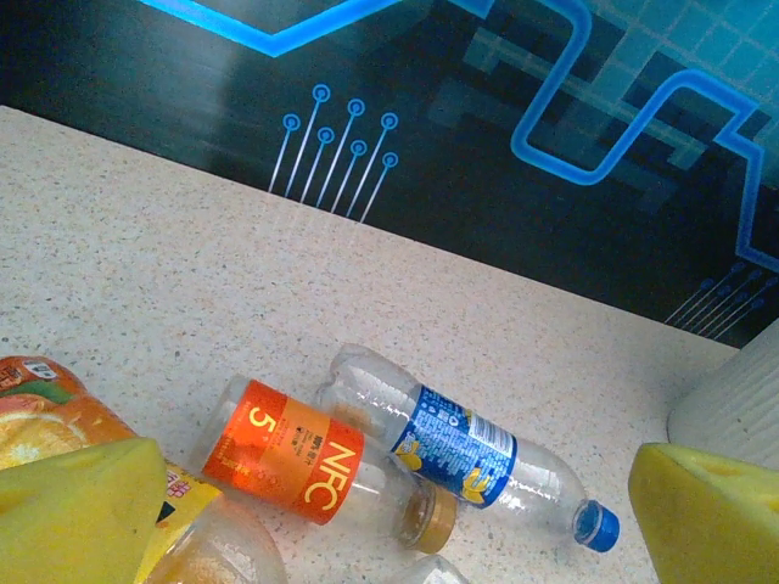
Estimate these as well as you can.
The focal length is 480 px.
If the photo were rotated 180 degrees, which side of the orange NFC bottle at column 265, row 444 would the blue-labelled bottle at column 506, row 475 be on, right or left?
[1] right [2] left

2

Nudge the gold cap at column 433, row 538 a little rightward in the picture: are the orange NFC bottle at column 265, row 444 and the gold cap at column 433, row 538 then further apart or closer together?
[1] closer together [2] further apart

2

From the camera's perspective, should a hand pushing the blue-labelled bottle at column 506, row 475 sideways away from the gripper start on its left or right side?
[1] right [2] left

2

